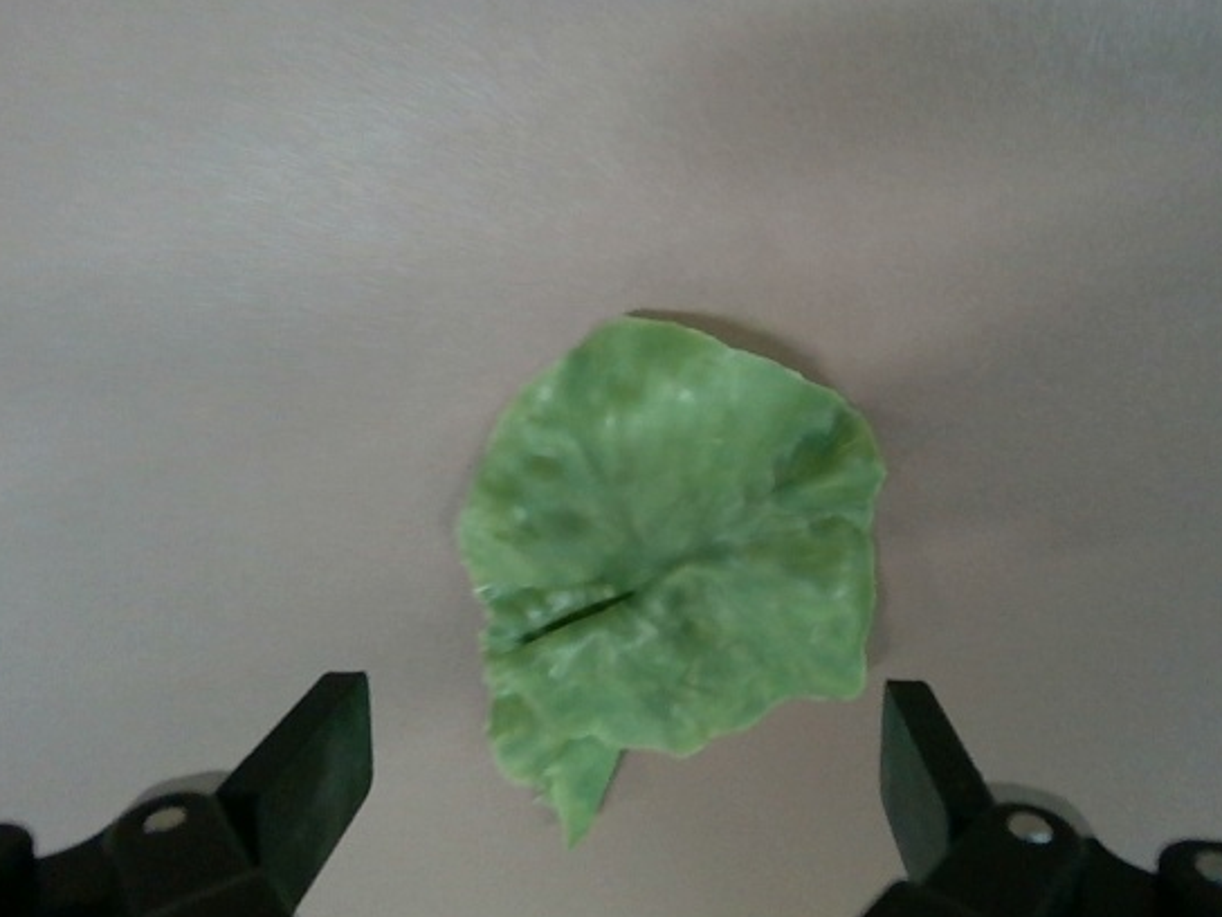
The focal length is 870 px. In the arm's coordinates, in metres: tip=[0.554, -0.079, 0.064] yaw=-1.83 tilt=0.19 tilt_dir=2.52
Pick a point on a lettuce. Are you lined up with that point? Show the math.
Lettuce: at (677, 563)
Spot straight below the gripper: (653, 600)
Gap right in the image ≈ 0.006 m
Gap up in the image ≈ 0.010 m
Image right, in the arm's axes = (cos(yaw), sin(yaw)) = (cos(-1.83), sin(-1.83)) = (-0.256, -0.967)
Image up, in the arm's axes = (-sin(yaw), cos(yaw)) = (0.967, -0.256)
Move = gap right × image right + gap up × image up = 0.006 × (-0.256, -0.967) + 0.010 × (0.967, -0.256) = (0.008, -0.008) m
New position = tip + move = (0.554, -0.079) + (0.008, -0.008) = (0.562, -0.087) m
Distance to move = √(0.008² + (-0.008)²) = 0.011 m
Lined up (within 0.02 m)? 0.011 < 0.02, so yes
